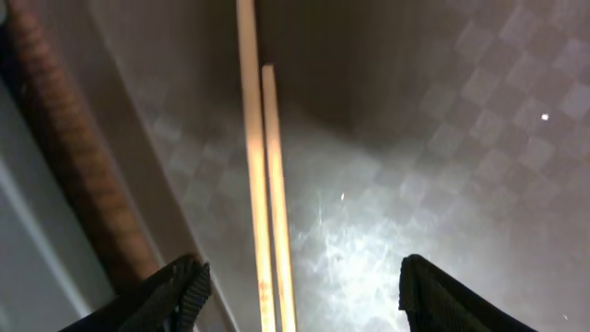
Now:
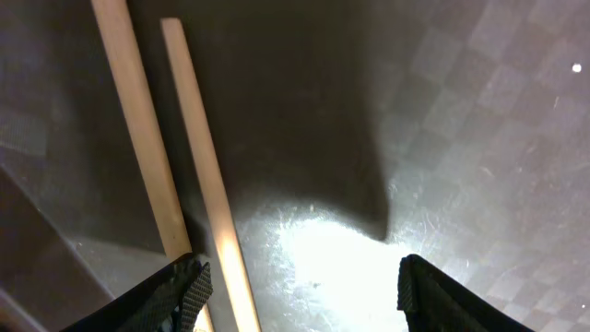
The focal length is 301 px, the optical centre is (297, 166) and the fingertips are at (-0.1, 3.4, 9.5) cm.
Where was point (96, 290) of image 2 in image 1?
[187, 236]
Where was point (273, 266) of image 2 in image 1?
[311, 238]
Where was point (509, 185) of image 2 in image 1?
[494, 199]
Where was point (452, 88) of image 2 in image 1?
[449, 122]
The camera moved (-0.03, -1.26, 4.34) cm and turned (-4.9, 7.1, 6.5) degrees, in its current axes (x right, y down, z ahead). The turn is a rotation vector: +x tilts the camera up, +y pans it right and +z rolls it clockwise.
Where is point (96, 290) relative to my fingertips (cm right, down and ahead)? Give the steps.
Match in image 1: (187, 236)
Lens distortion: small
Corrected for the turn = (187, 236) rotated by (4.9, -7.1, -6.5) degrees = (153, 227)
Disparity in y = 227 − 290 = -63 px
Pixels from centre = 227 − 166 = 61 px
Depth = (focal length × move down − pixels from centre × move ahead) / disparity = (301 × (-1.26) − 61 × 4.34) / (-63) = (-379.26 − 264.74) / (-63) = -644 / (-63) = 10.2 cm
Right of the camera = (x − centre x) × depth / focal length = (96 − 297) × 10.2 / 301 = -6.8 cm
Down from the camera = (y − centre y) × depth / focal length = (290 − 166) × 10.2 / 301 = 4.2 cm
Offset = (right, down, depth) − fingertips = (-6.8, 4.2, 10.2) − (-0.1, 3.4, 9.5) = (-6.7, 0.8, 0.7) cm
Is that point where the fingertips would close? no
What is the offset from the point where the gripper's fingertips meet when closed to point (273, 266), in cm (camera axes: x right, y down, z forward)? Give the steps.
Match in image 1: (311, 238)
Lens distortion: small
Corrected for the turn = (311, 238) rotated by (4.9, -7.1, -6.5) degrees = (280, 211)
Disparity in y = 211 − 266 = -55 px
Pixels from centre = 211 − 166 = 45 px
Depth = (focal length × move down − pixels from centre × move ahead) / disparity = (301 × (-1.26) − 45 × 4.34) / (-55) = (-379.26 − 195.3) / (-55) = -574.56 / (-55) = 10.4 cm
Right of the camera = (x − centre x) × depth / focal length = (273 − 297) × 10.4 / 301 = -0.8 cm
Down from the camera = (y − centre y) × depth / focal length = (266 − 166) × 10.4 / 301 = 3.5 cm
Offset = (right, down, depth) − fingertips = (-0.8, 3.5, 10.4) − (-0.1, 3.4, 9.5) = (-0.7, 0.1, 0.9) cm
Is that point where the fingertips would close? maybe
